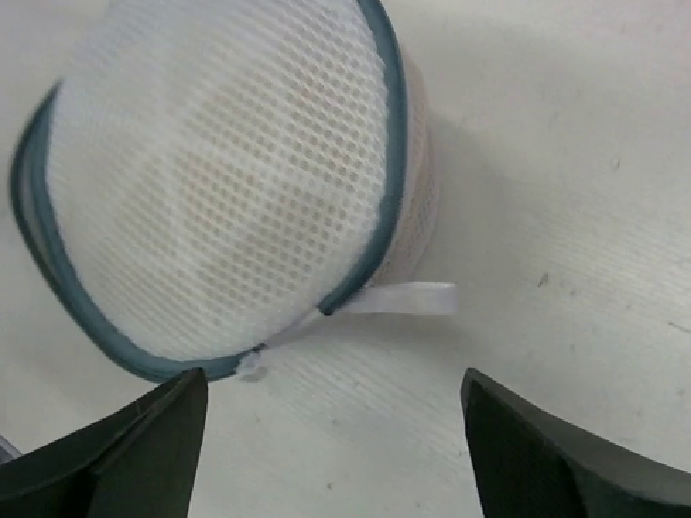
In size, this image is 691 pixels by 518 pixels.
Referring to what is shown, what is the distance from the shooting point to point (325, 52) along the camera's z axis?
0.19m

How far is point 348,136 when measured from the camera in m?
0.18

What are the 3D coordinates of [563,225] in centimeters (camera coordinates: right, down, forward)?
(10.8, -1.7, 28.0)

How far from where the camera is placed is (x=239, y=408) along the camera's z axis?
1.095ft

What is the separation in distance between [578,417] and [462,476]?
0.07 metres

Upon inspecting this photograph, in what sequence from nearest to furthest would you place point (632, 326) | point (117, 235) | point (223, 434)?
point (117, 235)
point (632, 326)
point (223, 434)

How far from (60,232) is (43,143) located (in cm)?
3.8

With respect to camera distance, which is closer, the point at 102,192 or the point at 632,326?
the point at 102,192

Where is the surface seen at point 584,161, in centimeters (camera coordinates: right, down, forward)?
(11.8, -4.8, 28.1)

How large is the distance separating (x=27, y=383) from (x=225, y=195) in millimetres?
307

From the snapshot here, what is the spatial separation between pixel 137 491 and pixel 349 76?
0.14 m

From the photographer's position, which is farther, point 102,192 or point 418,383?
point 418,383

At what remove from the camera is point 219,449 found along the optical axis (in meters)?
0.34

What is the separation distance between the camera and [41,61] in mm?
429

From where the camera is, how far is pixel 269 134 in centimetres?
19.1

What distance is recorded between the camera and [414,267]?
0.30 metres

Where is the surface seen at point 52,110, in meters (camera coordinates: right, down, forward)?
(-0.118, -0.060, 0.225)

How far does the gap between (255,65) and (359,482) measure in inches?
8.75

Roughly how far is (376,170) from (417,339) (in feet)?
0.46

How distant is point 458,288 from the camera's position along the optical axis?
0.29m

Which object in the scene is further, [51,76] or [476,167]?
[51,76]

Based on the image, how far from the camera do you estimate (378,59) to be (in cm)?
18.3

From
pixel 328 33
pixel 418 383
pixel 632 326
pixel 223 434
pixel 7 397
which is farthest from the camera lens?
pixel 7 397
